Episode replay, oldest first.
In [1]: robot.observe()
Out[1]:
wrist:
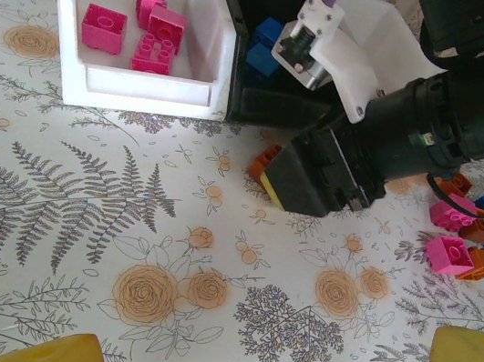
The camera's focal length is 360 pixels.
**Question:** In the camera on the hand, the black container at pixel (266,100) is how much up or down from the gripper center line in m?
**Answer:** 0.031 up

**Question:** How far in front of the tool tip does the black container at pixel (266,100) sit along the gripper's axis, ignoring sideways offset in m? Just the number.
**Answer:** 0.248

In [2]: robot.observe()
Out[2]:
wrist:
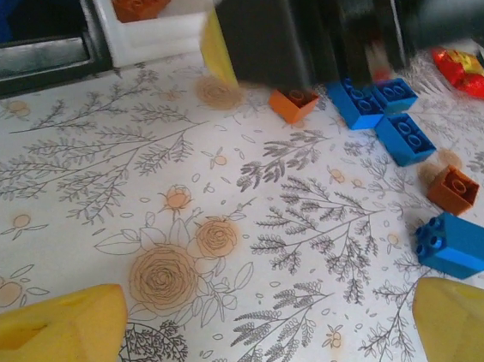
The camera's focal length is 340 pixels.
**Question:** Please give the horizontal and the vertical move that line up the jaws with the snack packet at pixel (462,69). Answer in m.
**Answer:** 0.251 to the right and 0.011 up

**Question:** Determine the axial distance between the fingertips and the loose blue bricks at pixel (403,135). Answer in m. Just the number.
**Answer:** 0.227

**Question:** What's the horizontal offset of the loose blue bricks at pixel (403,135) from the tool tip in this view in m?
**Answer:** 0.128 to the right

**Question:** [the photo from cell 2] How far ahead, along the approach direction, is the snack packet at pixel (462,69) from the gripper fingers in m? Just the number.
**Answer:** 0.372

